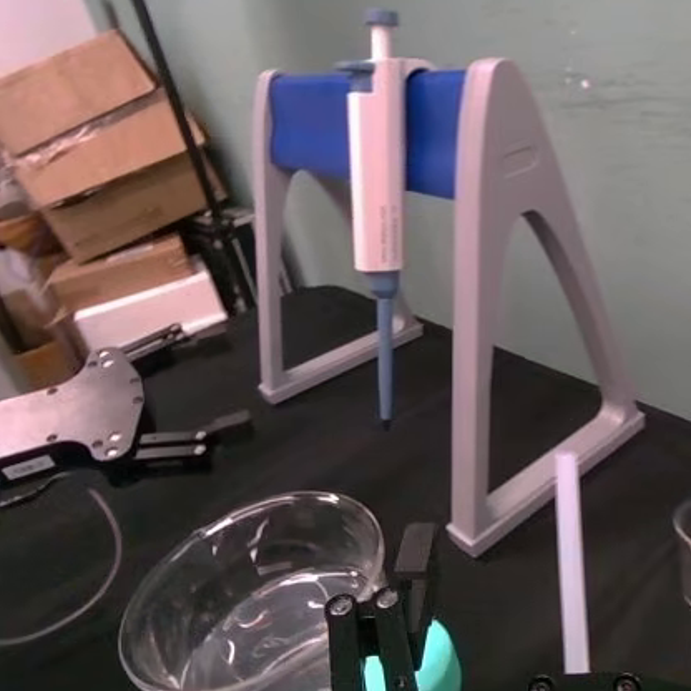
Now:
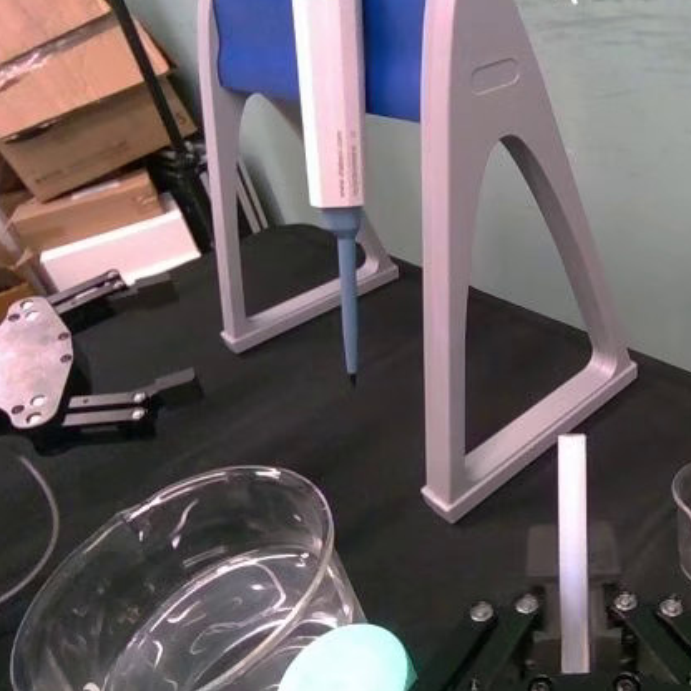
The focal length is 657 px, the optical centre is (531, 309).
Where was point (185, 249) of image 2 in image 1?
[211, 310]
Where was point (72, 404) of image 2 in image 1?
[142, 440]
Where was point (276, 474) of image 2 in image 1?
[335, 499]
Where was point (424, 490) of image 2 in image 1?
[449, 527]
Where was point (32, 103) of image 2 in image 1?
[78, 173]
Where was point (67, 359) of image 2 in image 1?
[138, 401]
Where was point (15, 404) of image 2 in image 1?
[95, 439]
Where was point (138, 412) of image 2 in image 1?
[200, 448]
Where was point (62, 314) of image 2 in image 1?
[132, 362]
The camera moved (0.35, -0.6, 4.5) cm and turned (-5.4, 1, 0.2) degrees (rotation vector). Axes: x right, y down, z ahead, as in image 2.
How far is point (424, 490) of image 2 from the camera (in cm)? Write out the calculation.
Same point in image 1: (449, 527)
Lens distortion: small
Corrected for the turn = (449, 527) rotated by (5.4, -1, -0.2) degrees = (440, 461)
Disparity in y = 461 - 490 = -29 px
Pixels from centre = 461 - 309 = 152 px
Depth = (focal length × move down - pixels from centre × move ahead) / disparity = (657 × (-0.6) - 152 × 4.5) / (-29) = (-394.2 - 684) / (-29) = -1078.2 / (-29) = 37.2 cm
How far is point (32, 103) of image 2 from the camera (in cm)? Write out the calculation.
Same point in image 1: (78, 173)
Lens distortion: too large to triangulate
Depth ≈ 138.4 cm
